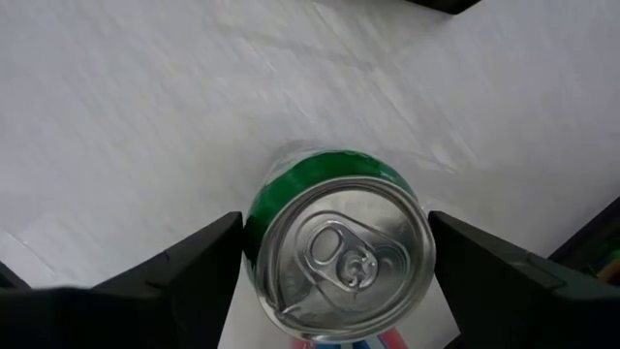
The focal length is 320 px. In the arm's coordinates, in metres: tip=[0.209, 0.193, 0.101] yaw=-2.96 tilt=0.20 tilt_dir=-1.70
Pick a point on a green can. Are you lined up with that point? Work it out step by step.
Green can: pixel (337, 254)
Where the gripper would land: (340, 228)
Error right in the picture ≈ -0.003 m
Error up in the picture ≈ -0.005 m
Picture right, in the arm's axes = (cos(yaw), sin(yaw)) = (cos(-2.96), sin(-2.96)) = (-0.984, -0.181)
Picture up, in the arm's axes = (-sin(yaw), cos(yaw)) = (0.181, -0.984)
Move = error right · picture right + error up · picture up = -0.003 · (-0.984, -0.181) + (-0.005) · (0.181, -0.984) = (0.002, 0.005) m
Goal = tip + move = (0.209, 0.193) + (0.002, 0.005) = (0.211, 0.198) m
Length of the move = √(0.002² + 0.005²) = 0.005 m
Lined up (within 0.02 m)? 0.005 < 0.02, so yes
